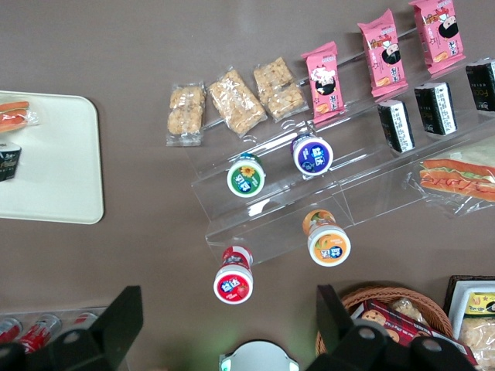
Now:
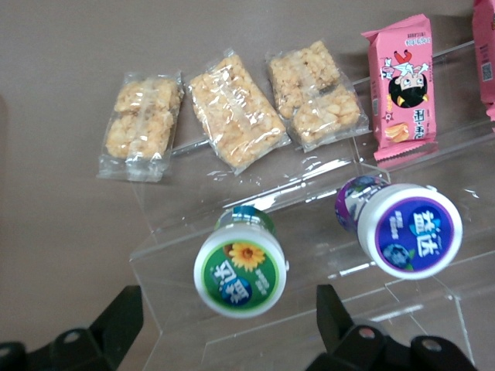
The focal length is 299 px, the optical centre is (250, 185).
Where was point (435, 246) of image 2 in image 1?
[322, 161]
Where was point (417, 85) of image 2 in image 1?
[330, 82]
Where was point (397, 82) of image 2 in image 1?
[319, 82]
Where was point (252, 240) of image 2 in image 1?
[249, 165]
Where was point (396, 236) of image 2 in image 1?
[306, 158]
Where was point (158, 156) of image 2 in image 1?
[198, 131]
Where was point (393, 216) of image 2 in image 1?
[304, 150]
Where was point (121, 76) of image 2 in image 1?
[169, 86]
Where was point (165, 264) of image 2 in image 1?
[204, 192]
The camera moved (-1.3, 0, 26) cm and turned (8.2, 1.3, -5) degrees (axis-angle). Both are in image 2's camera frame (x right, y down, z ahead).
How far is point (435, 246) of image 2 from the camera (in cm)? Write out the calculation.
Same point in image 1: (322, 161)
Lens distortion: small
With the camera's turn undone = (322, 161) rotated by (-8.2, -1.3, 5) degrees = (315, 210)
Parallax in x = 315 - 435 = -120 px
Pixels from centre = 315 - 250 = 65 px
Depth = (focal length × move right - pixels from centre × move ahead) / parallax = (299 × (-1.3) - 65 × 26) / (-120) = (-388.7 - 1690) / (-120) = -2078.7 / (-120) = 17.3 cm
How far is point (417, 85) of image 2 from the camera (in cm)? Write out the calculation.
Same point in image 1: (330, 82)
Lens distortion: small
With the camera's turn undone = (330, 82) rotated by (-8.2, -1.3, 5) degrees = (327, 135)
Parallax in x = 327 - 417 = -90 px
Pixels from centre = 327 - 250 = 77 px
Depth = (focal length × move right - pixels from centre × move ahead) / parallax = (299 × (-1.3) - 77 × 26) / (-90) = (-388.7 - 2002) / (-90) = -2390.7 / (-90) = 26.6 cm
